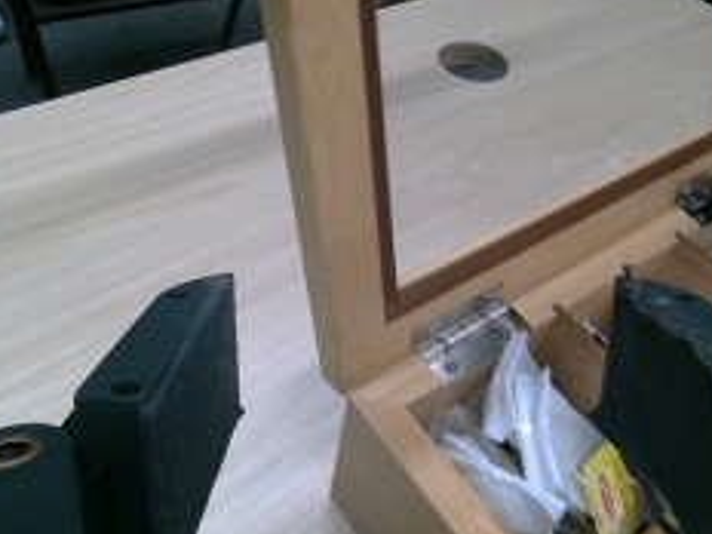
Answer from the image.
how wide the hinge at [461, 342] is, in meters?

It measures about 0.018 m.

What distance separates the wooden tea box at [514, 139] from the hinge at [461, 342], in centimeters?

Looks like 6.8 cm.

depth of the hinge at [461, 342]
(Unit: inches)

The hinge at [461, 342] sits about 8.4 in away.

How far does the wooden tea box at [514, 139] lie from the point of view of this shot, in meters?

It's 0.215 m away.

